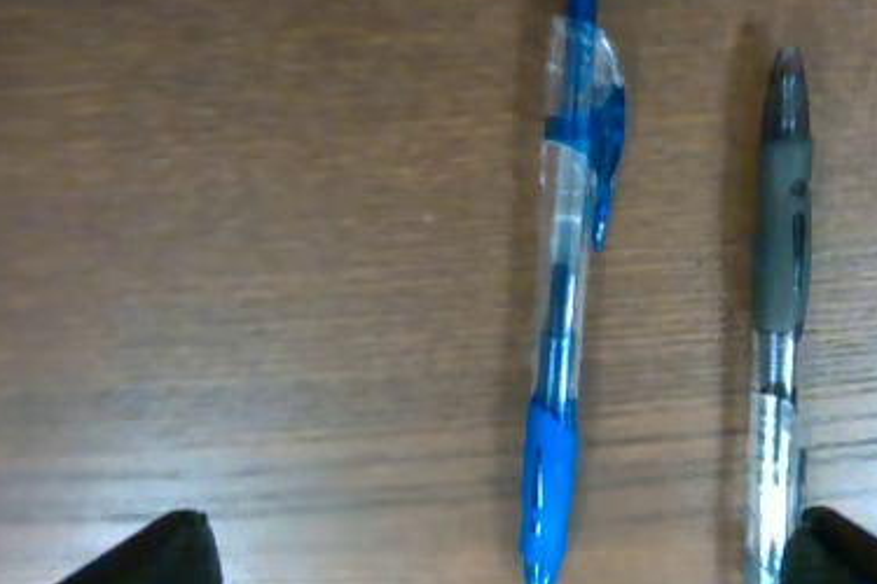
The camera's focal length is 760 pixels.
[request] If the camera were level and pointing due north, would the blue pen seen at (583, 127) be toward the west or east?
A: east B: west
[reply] A
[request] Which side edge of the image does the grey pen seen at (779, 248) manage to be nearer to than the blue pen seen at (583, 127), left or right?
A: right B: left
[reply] A
